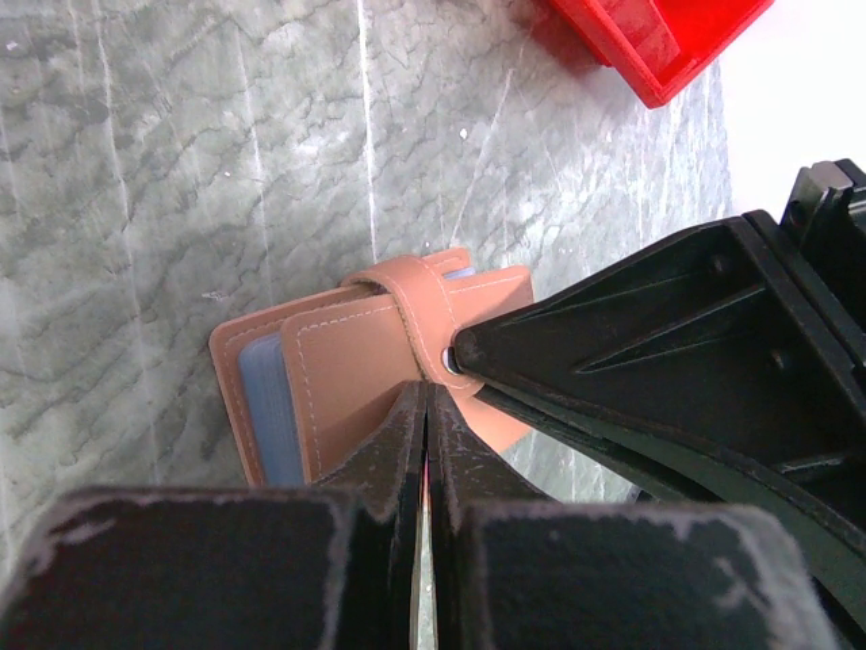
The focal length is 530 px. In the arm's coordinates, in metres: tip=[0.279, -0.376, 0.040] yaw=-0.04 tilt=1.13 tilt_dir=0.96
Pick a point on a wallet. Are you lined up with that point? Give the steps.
Wallet: at (314, 369)
Going straight down, the gripper lands at: (363, 386)
Offset right in the picture: about -0.039 m
Offset up in the picture: about 0.010 m
Picture right, in the arm's axes = (cos(yaw), sin(yaw)) = (cos(-0.04), sin(-0.04)) = (0.999, -0.040)
Picture up, in the arm's axes = (-sin(yaw), cos(yaw)) = (0.040, 0.999)
Move = offset right * picture right + offset up * picture up = -0.039 * (0.999, -0.040) + 0.010 * (0.040, 0.999) = (-0.039, 0.012) m
Target = tip + move = (0.279, -0.376) + (-0.039, 0.012) = (0.240, -0.364) m
Length of the move = sqrt((-0.039)^2 + 0.012^2) = 0.041 m
Lined up (within 0.02 m)? 0.041 >= 0.02, so no
